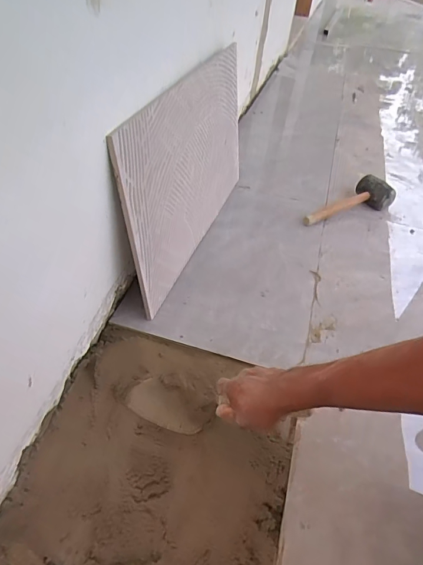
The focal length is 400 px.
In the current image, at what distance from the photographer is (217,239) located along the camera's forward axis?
3.242ft

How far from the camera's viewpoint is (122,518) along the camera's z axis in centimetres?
52.3

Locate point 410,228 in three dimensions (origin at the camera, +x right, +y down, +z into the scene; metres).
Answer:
(0.551, -0.149, 1.123)

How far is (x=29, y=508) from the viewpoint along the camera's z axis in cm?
52.5

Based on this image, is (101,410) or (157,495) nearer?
(157,495)

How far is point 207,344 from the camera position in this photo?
2.389 ft

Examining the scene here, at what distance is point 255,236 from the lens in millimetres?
1027

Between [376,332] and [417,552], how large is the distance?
1.264 ft

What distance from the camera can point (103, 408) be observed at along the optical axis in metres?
0.627

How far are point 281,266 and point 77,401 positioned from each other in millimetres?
516

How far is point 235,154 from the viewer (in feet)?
3.628

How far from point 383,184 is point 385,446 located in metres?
0.768

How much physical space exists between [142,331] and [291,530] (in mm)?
391

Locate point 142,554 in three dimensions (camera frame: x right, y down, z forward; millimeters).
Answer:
(-86, 336, 501)

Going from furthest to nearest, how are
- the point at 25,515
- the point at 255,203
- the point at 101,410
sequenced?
the point at 255,203 > the point at 101,410 > the point at 25,515

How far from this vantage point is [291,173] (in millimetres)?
1354

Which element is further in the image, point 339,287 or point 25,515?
point 339,287

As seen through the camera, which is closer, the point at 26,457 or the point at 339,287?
the point at 26,457

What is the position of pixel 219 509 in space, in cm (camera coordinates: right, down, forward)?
(1.1, 30.4, 54.3)

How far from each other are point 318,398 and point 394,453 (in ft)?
0.858

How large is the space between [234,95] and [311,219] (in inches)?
14.62

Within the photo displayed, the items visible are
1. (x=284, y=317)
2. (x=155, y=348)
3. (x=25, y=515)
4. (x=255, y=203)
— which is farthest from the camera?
(x=255, y=203)

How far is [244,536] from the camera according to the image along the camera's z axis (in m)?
0.519
